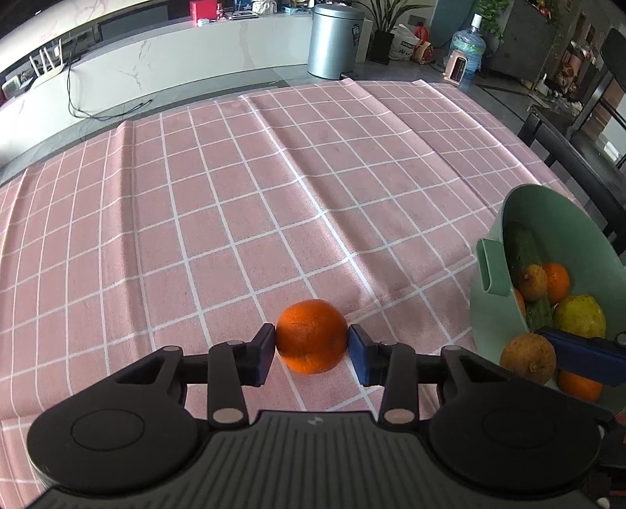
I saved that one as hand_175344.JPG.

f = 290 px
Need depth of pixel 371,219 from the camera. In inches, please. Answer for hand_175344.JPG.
9.7 inches or so.
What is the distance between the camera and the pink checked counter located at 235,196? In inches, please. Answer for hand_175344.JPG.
I'd say 9.7 inches.
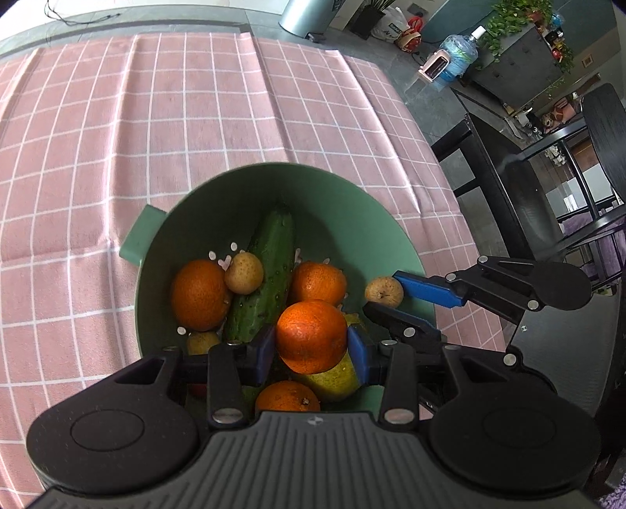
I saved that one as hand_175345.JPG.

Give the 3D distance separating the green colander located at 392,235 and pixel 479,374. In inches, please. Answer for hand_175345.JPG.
Best guess: 6.0 inches.
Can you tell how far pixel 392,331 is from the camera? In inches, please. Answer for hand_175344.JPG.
7.6 inches from the camera.
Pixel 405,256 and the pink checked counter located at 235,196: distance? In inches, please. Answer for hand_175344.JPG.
Straight line: 6.0 inches.
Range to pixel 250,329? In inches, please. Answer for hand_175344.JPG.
The depth is 7.3 inches.
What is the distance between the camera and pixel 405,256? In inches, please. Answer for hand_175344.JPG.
Around 9.1 inches.
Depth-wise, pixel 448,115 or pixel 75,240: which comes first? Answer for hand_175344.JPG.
Closer: pixel 75,240
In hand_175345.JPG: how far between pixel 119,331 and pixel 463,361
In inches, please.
Close to 8.4 inches.
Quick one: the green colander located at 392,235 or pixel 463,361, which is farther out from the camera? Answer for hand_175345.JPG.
The green colander located at 392,235 sits farther back.
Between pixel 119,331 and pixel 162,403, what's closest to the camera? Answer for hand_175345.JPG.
Pretty sure it's pixel 162,403.
